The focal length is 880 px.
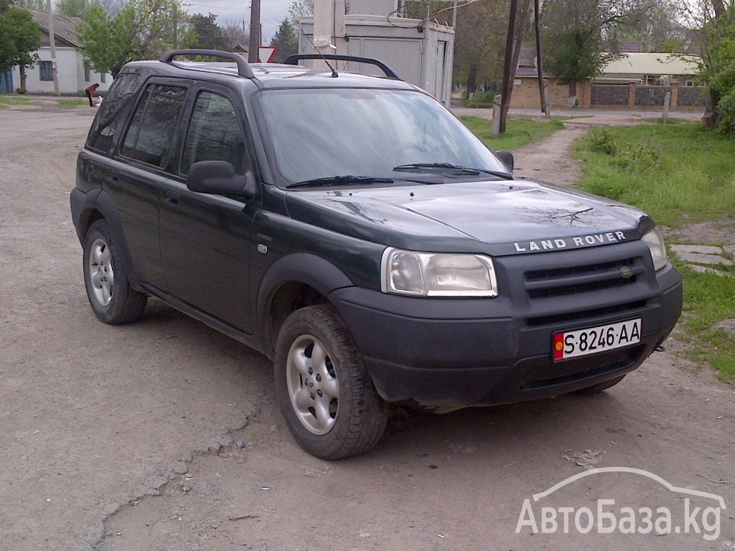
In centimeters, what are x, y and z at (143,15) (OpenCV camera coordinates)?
(-1486, -1729, 5847)

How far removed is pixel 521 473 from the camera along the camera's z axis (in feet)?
13.4

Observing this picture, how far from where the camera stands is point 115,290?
6.11 m

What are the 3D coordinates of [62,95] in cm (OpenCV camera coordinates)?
(-2109, -1242, 6075)

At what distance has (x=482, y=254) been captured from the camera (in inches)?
147

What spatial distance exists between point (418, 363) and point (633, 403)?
1944mm

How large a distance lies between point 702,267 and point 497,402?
16.3ft

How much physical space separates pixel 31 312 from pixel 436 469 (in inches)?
150

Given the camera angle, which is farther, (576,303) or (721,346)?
(721,346)

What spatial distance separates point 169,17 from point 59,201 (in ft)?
173

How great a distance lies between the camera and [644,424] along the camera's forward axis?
15.5 ft

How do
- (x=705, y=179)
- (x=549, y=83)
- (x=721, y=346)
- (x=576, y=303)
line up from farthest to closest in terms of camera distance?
(x=549, y=83) > (x=705, y=179) > (x=721, y=346) > (x=576, y=303)

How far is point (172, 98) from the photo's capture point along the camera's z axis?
5.55 m

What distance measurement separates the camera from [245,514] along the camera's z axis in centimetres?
370

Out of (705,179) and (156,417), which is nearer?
(156,417)

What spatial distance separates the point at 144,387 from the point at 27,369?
809 mm

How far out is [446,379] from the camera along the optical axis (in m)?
3.71

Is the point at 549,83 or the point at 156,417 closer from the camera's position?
the point at 156,417

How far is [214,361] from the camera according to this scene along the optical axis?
18.5ft

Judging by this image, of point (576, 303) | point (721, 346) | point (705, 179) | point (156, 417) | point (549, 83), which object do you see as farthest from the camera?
point (549, 83)

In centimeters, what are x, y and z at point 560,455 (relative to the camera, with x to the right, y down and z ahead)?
(94, 88, 429)

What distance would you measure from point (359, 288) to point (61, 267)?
5008mm

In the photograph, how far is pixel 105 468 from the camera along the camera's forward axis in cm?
407
